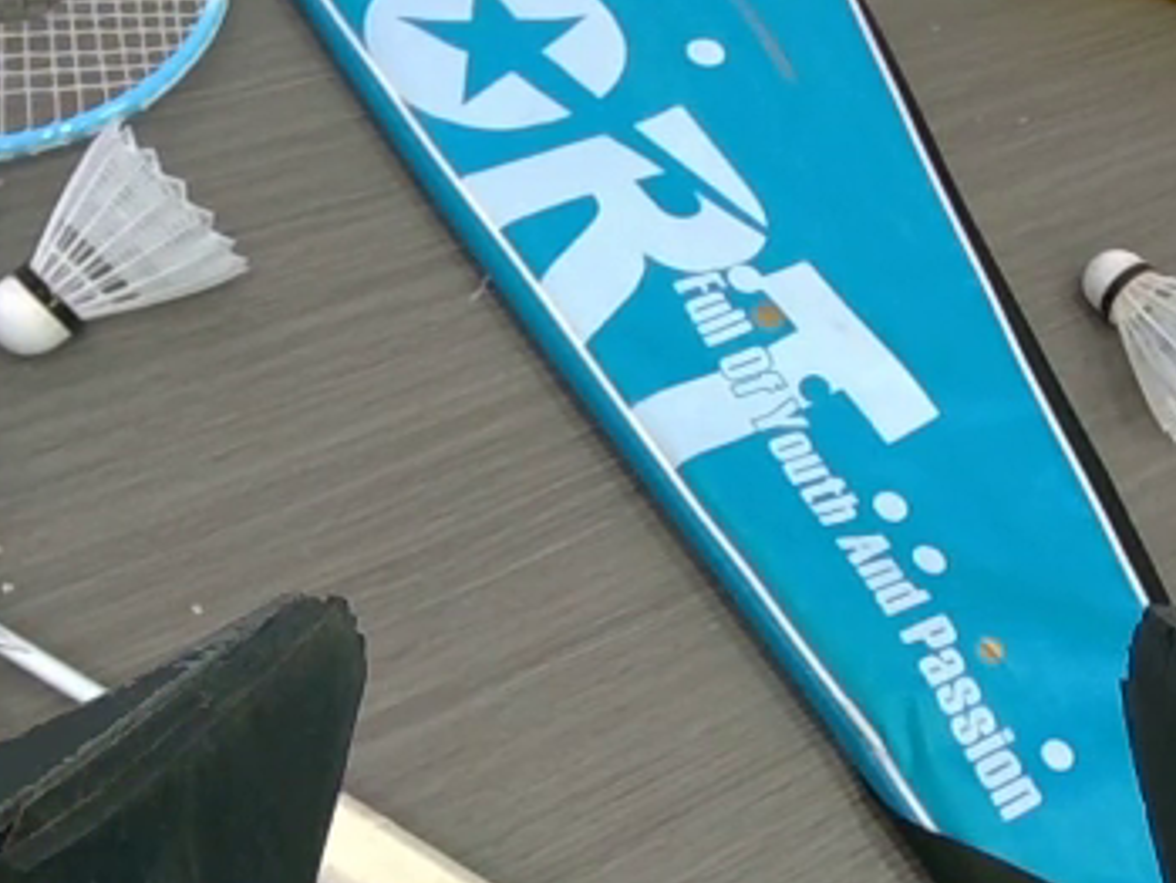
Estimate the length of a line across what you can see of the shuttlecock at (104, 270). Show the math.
Real size ≈ 7.5 cm
Edge pixels: (23, 352), (185, 190)
Size in pixels = √((185 - 23)² + (352 - 190)²) = 229 px
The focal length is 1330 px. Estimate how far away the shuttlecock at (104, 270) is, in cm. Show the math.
Depth = focal length · real size / size in pixels = 1330 · 7.5 / 229 = 43.6 cm
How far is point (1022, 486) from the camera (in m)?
0.472
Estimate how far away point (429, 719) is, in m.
0.404
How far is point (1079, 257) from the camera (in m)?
0.555
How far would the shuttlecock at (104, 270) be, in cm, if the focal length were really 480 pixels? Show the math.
Depth = focal length · real size / size in pixels = 480 · 7.5 / 229 = 15.7 cm
